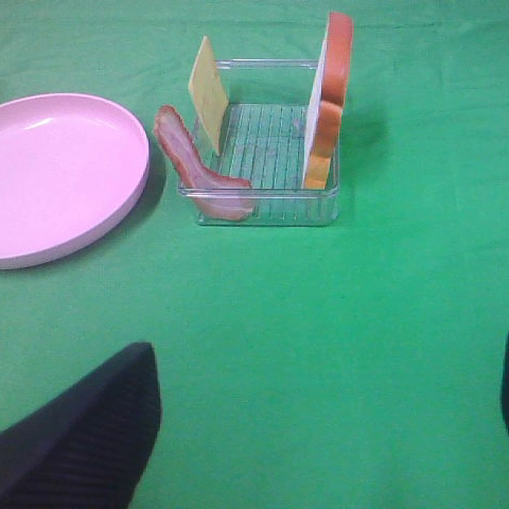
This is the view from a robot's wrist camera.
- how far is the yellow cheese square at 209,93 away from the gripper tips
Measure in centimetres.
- 44.0 centimetres in a straight line.
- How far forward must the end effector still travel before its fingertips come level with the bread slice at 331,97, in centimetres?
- 32.0 centimetres or so.
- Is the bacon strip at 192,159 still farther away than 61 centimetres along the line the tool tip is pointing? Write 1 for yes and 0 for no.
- 0
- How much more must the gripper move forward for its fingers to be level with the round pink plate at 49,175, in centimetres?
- Approx. 37.6 centimetres.
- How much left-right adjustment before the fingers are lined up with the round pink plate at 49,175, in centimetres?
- Should be 24.1 centimetres to the left.
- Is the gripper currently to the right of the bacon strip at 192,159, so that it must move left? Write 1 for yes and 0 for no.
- 1
